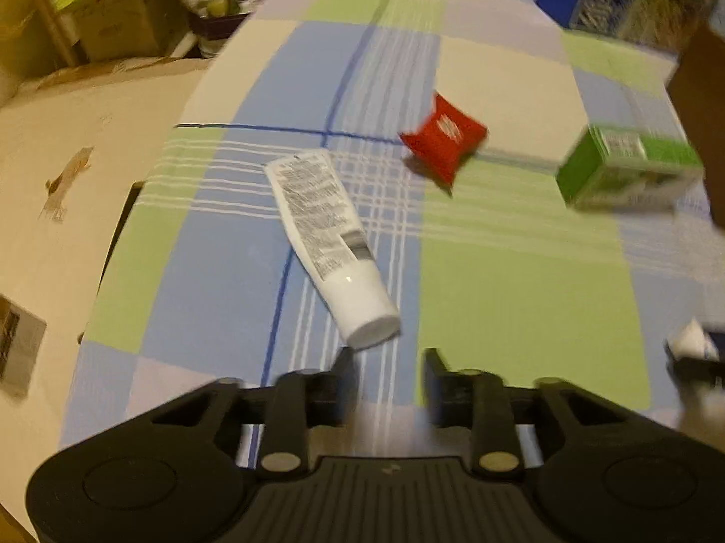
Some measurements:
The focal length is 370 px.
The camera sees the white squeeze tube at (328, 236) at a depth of 19.7 centimeters.
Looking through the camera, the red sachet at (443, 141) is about 22.8 centimeters away.
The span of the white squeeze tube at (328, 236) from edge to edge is 3.6 centimeters.
